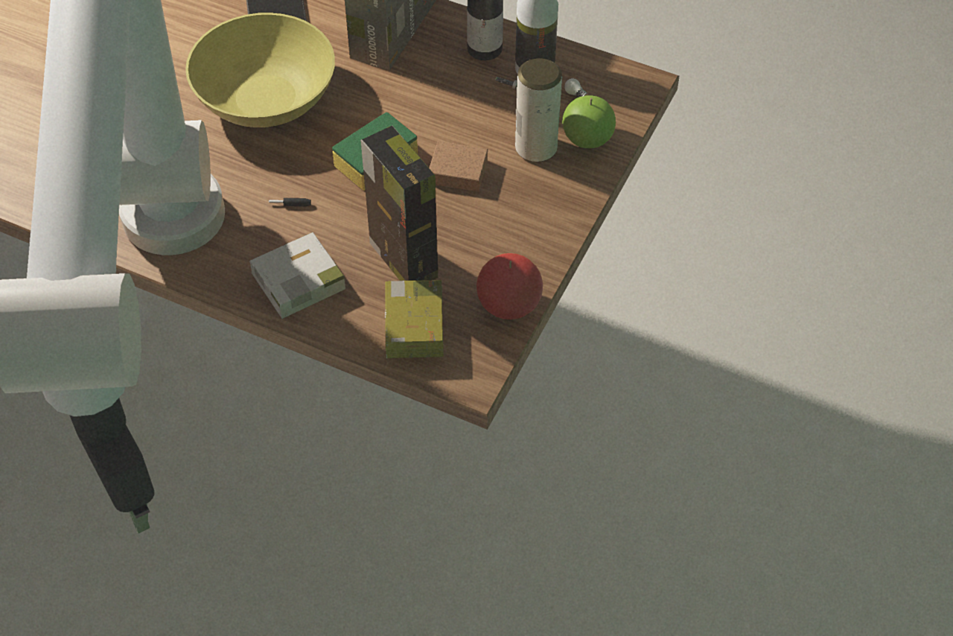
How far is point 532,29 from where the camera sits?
188.2cm

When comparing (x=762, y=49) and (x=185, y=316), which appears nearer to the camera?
(x=185, y=316)

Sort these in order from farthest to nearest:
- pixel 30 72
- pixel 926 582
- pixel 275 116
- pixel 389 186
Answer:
pixel 926 582, pixel 30 72, pixel 275 116, pixel 389 186

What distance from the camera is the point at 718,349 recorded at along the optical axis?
265.1 cm

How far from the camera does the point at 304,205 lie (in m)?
1.819

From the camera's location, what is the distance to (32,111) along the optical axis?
1920 mm

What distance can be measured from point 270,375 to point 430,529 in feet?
1.375

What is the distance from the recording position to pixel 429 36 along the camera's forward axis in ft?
6.576

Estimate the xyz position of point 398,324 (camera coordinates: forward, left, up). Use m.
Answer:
(1.679, 0.088, -0.007)

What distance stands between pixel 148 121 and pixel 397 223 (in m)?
0.296

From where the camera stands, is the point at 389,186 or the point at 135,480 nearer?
the point at 135,480

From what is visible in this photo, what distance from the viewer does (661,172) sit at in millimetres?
2904

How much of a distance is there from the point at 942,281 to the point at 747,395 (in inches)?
18.18

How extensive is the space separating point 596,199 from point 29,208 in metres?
0.697

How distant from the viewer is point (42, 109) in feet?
4.286

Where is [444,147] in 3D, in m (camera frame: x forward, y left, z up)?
(1.855, 0.040, 0.213)

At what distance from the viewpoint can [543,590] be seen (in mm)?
2370
